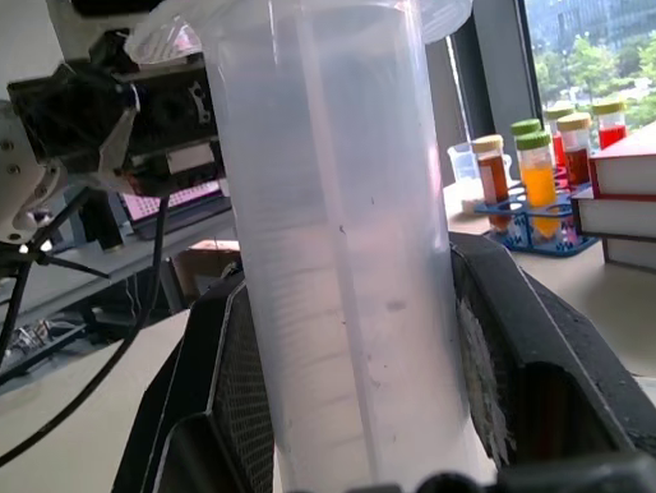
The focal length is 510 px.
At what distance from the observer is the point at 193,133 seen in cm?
17.1

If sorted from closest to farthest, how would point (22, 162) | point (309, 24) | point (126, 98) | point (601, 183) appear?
point (309, 24) < point (126, 98) < point (22, 162) < point (601, 183)

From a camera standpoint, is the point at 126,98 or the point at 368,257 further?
the point at 126,98

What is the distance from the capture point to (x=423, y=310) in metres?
0.078

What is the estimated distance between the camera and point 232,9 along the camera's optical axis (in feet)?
0.233

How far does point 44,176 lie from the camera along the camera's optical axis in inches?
9.35

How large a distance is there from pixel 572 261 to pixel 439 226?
46.4 centimetres

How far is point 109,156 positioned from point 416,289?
13.3 centimetres

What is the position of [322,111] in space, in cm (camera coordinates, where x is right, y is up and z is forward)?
(-0.1, 1.9, 7.2)

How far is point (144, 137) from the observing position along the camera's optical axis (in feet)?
0.547

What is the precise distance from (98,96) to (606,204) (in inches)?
14.97

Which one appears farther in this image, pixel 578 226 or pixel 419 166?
pixel 578 226

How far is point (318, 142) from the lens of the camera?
73 millimetres

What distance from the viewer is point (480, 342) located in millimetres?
74

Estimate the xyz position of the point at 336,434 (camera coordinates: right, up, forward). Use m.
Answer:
(0.001, -0.031, 0.082)

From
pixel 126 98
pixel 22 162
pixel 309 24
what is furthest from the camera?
pixel 22 162

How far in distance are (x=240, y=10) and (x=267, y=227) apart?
0.031 meters

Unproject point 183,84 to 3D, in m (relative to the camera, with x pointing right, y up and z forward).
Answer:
(-0.048, 0.054, 0.166)

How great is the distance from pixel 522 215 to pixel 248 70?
49.8 cm

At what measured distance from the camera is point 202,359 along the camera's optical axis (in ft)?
0.237

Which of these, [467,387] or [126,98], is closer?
[467,387]

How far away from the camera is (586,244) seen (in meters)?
0.498
